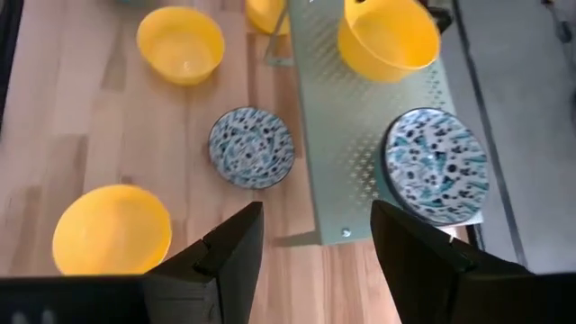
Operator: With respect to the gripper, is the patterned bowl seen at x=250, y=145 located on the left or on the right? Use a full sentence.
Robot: In this image, the patterned bowl seen at x=250, y=145 sits on the gripper's left.
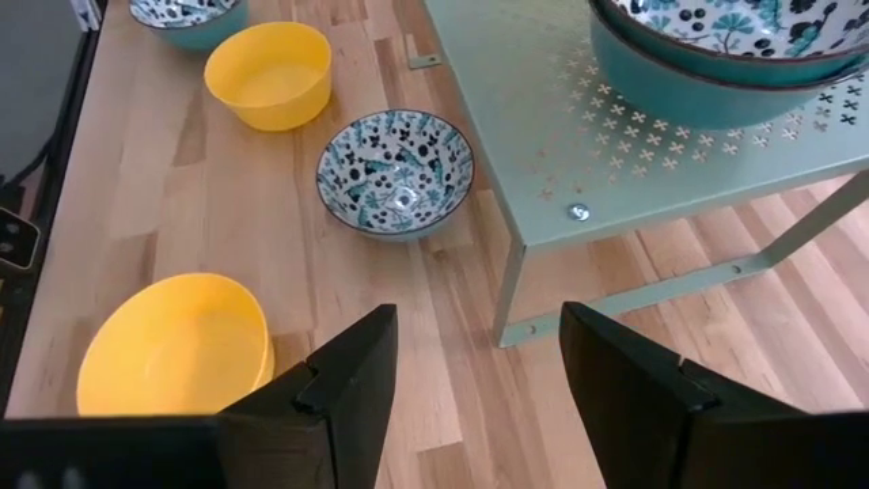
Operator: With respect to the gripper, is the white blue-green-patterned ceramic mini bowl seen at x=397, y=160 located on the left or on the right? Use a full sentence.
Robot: In this image, the white blue-green-patterned ceramic mini bowl seen at x=397, y=160 sits on the gripper's left.
